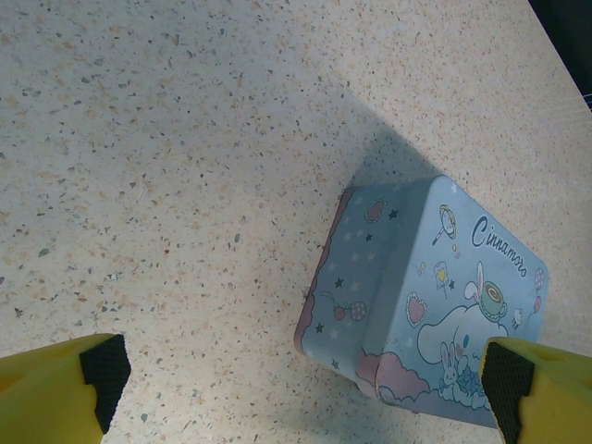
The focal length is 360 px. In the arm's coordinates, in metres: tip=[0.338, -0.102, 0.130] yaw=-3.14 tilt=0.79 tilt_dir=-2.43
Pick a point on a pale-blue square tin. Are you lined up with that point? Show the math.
Pale-blue square tin: at (435, 287)
Spot straight below the gripper: (163, 288)
Error right in the image ≈ 0.126 m
Error up in the image ≈ 0.000 m
Image right, in the arm's axes = (cos(yaw), sin(yaw)) = (cos(-3.14), sin(-3.14)) = (-1.000, -0.002)
Image up, in the arm's axes = (-sin(yaw), cos(yaw)) = (0.002, -1.000)
Move = error right × image right + error up × image up = 0.126 × (-1.000, -0.002) + 0.000 × (0.002, -1.000) = (-0.126, 0.000) m
New position = tip + move = (0.338, -0.102) + (-0.126, 0.000) = (0.212, -0.102) m
Distance to move = √((-0.126)² + 0.000²) = 0.126 m
Lined up (within 0.02 m)? 0.126 ≥ 0.02, so no
